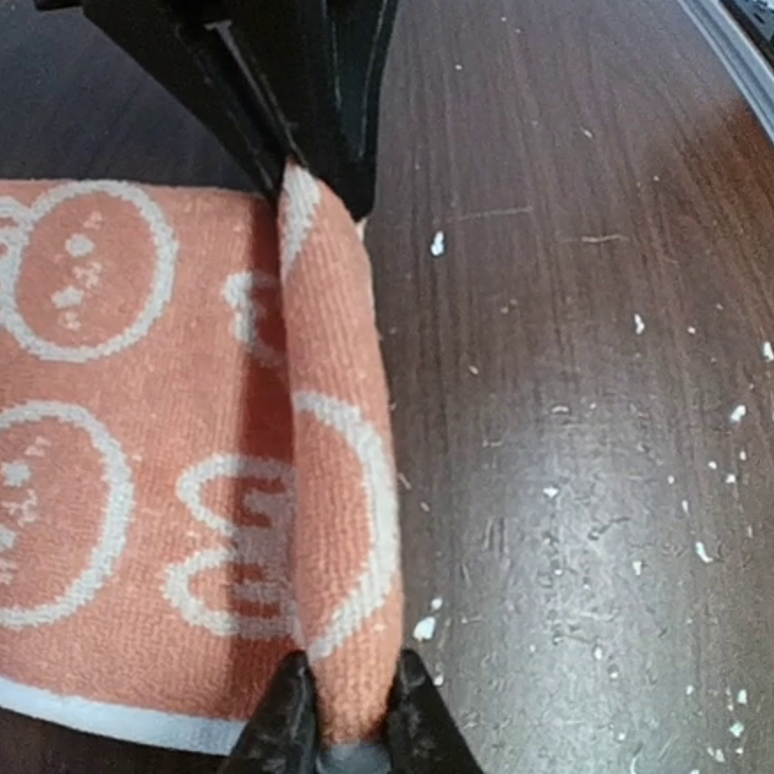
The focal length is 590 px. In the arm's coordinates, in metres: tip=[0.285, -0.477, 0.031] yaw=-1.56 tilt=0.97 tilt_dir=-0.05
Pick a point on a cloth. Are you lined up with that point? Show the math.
Cloth: pixel (80, 478)
Spot straight below the gripper: (351, 676)
Offset right in the image ≈ -0.056 m
Offset up in the image ≈ 0.036 m
Image right, in the arm's axes = (cos(yaw), sin(yaw)) = (cos(-1.56), sin(-1.56)) = (0.011, -1.000)
Image up, in the arm's axes = (-sin(yaw), cos(yaw)) = (1.000, 0.011)
Move = offset right × image right + offset up × image up = -0.056 × (0.011, -1.000) + 0.036 × (1.000, 0.011) = (0.035, 0.056) m
New position = tip + move = (0.285, -0.477) + (0.035, 0.056) = (0.320, -0.421) m
Length of the move = √(0.035² + 0.056²) = 0.066 m
Lined up (within 0.02 m)? 0.066 ≥ 0.02, so no
